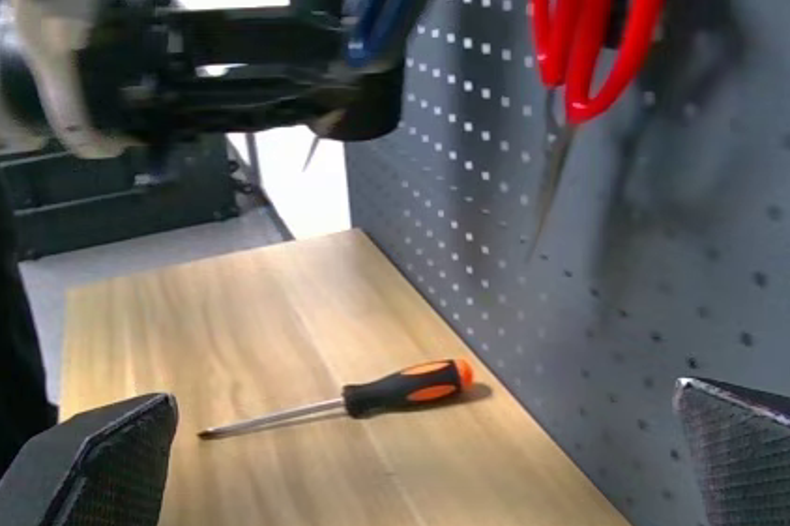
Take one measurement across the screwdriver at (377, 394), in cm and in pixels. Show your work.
Actual span ≈ 17.5 cm
Edge pixels: (209, 437), (473, 371)
Span in pixels = √((473 − 209)² + (437 − 371)²) = 272 px
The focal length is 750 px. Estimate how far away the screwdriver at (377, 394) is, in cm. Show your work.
Distance from the camera = focal length × actual span ÷ span in pixels = 750 × 17.5 ÷ 272 = 48.3 cm
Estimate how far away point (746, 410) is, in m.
0.086
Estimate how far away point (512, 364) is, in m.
0.472
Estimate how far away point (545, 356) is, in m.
0.427
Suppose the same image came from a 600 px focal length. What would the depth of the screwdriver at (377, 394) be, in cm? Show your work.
Distance from the camera = focal length × actual span ÷ span in pixels = 600 × 17.5 ÷ 272 = 38.6 cm
